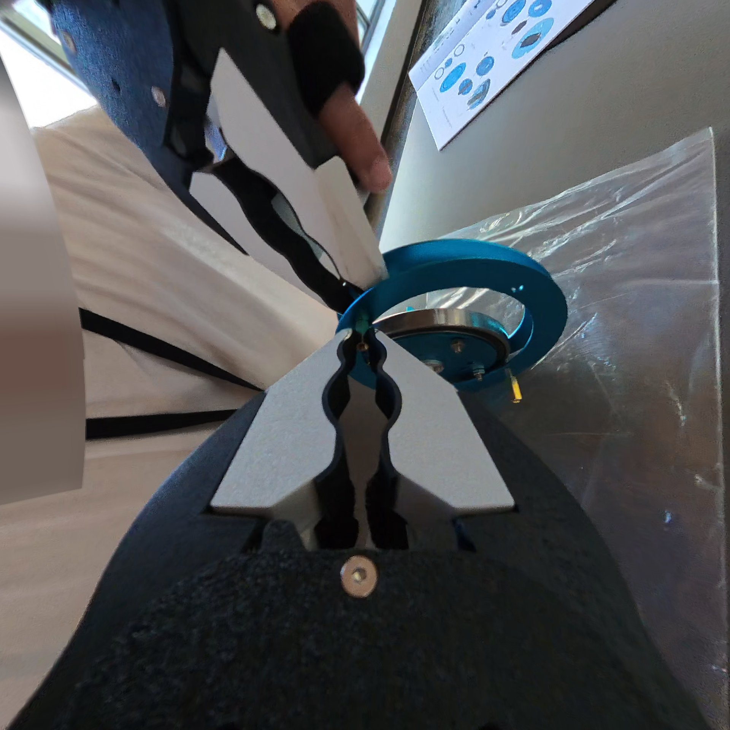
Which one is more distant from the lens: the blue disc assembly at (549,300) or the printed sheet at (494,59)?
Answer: The printed sheet
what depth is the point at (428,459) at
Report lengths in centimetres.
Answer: ~7.4 cm
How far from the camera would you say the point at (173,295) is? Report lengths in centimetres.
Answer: ~27.4 cm
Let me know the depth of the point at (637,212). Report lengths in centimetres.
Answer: ~18.4 cm
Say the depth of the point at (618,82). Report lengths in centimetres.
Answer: ~22.9 cm
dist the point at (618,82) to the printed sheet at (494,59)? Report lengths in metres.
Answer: ~0.197 m
